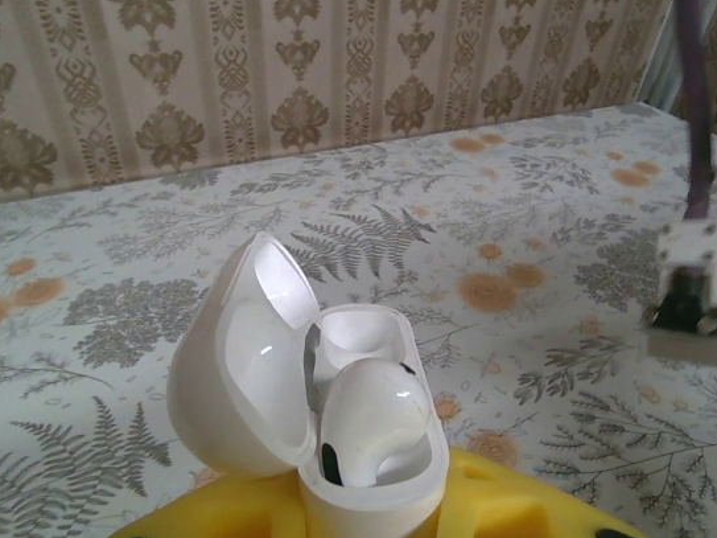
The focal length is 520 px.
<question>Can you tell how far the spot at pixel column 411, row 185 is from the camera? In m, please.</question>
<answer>0.527 m</answer>
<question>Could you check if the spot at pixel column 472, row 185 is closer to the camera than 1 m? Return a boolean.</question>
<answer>true</answer>
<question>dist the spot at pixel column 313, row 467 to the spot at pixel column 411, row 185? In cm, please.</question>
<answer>47.6 cm</answer>
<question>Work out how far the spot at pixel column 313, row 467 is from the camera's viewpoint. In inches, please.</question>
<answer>2.7 in</answer>
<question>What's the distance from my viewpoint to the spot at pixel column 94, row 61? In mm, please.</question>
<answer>473 mm</answer>
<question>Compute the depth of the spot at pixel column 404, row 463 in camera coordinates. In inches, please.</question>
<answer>2.8 in</answer>
